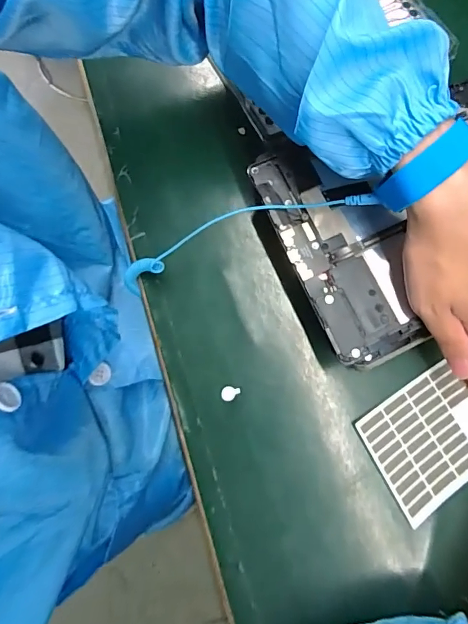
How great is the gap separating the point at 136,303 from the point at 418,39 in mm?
343

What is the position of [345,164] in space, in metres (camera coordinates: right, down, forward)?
(0.062, -0.082, 0.212)

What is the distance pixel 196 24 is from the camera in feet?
0.834

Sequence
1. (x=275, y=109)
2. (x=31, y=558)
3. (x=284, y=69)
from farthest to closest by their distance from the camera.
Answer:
(x=31, y=558) → (x=275, y=109) → (x=284, y=69)

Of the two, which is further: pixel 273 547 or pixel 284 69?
pixel 273 547

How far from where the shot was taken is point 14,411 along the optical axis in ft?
1.014

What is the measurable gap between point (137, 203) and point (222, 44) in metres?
0.146

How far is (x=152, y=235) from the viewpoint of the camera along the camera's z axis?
1.129ft

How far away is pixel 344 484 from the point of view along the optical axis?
0.306 metres

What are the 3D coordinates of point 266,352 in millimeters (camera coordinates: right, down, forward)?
(28, 22, 323)

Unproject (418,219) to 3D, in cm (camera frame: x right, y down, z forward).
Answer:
(10.1, -5.2, 21.1)

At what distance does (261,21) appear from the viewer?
0.652 feet

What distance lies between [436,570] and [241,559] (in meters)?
0.120

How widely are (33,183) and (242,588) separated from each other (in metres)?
0.276

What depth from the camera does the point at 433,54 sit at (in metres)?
0.183

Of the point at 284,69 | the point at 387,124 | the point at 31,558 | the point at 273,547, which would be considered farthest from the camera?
the point at 273,547

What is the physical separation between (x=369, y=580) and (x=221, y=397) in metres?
0.141

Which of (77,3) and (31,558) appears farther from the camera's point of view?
(31,558)

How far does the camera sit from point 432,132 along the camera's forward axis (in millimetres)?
188

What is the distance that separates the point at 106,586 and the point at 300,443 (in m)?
0.979

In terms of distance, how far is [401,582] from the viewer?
0.290 metres

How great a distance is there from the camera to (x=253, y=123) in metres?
0.344

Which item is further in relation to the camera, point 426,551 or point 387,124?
point 426,551
